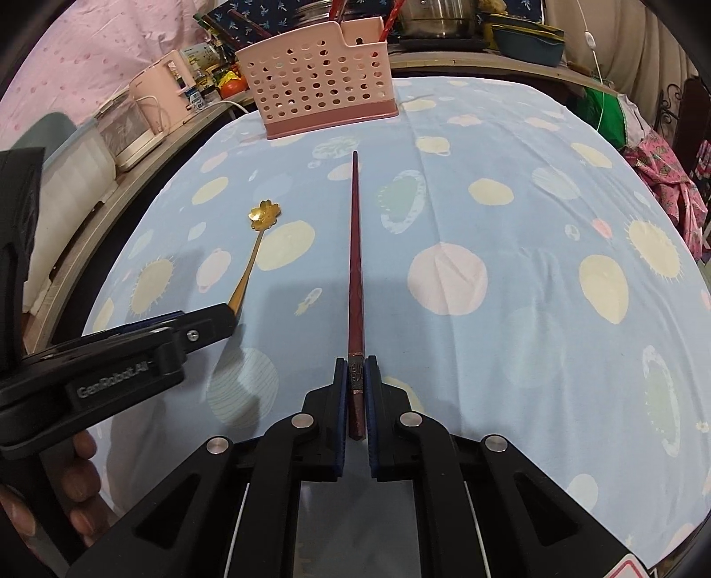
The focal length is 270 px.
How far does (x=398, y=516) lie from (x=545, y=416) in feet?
0.255

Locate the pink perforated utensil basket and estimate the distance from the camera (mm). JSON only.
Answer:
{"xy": [320, 80], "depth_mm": 254}

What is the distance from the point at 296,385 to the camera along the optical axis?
0.130 meters

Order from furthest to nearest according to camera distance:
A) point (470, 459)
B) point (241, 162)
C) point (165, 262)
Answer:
1. point (241, 162)
2. point (165, 262)
3. point (470, 459)

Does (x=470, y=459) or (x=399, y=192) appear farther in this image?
(x=399, y=192)

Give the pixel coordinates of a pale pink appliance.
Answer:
(164, 93)

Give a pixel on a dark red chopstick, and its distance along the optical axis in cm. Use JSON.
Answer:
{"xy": [354, 248], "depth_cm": 16.7}

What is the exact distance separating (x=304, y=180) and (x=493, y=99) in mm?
319

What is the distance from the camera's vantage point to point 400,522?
85 millimetres

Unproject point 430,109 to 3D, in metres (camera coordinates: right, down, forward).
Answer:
(0.095, -0.245, 0.285)

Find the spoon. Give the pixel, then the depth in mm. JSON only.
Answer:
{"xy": [257, 240], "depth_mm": 200}

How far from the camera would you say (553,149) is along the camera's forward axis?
19.7 centimetres

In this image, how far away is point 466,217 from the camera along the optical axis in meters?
0.167

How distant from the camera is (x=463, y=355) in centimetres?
12.1

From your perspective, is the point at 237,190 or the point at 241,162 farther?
the point at 241,162

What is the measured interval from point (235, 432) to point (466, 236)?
174 millimetres

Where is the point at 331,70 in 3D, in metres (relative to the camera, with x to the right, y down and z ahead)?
(-0.030, -0.271, 0.243)

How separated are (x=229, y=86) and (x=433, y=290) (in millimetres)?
974

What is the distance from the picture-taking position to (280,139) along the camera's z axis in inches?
11.98

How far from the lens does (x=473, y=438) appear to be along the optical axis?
100 millimetres

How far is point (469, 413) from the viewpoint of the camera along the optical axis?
0.106 meters

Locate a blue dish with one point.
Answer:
[528, 40]
